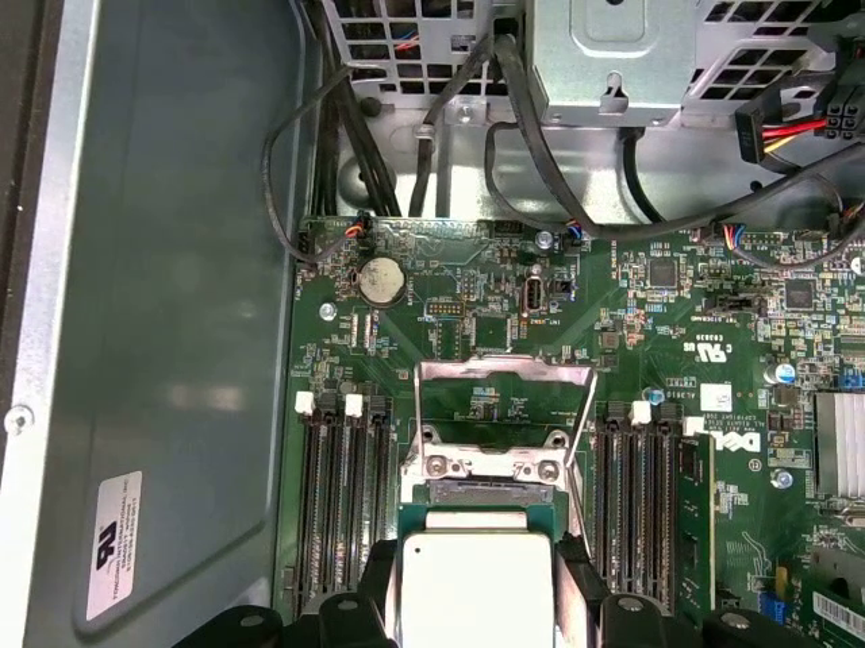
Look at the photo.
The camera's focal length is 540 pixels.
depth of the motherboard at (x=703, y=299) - 23.1 cm
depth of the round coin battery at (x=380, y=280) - 23.3 cm
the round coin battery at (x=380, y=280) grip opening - 2.2 cm
